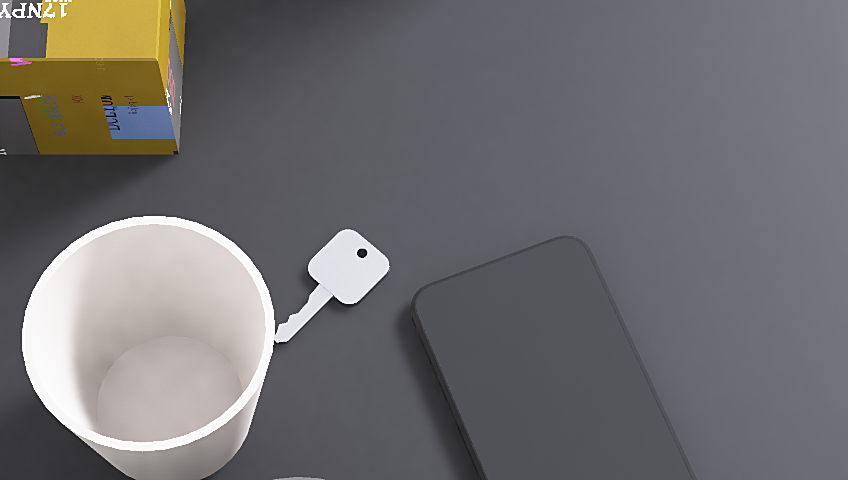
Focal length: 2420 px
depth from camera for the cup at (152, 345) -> Looks like 891 mm.
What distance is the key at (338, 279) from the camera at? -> 902 mm, roughly.
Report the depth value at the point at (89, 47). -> Depth: 858 mm.
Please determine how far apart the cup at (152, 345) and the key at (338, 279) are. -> Around 73 mm, point to point.
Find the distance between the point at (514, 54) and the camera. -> It's about 944 mm away.
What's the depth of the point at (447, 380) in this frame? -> 881 mm or so.
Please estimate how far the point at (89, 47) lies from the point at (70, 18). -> About 14 mm.
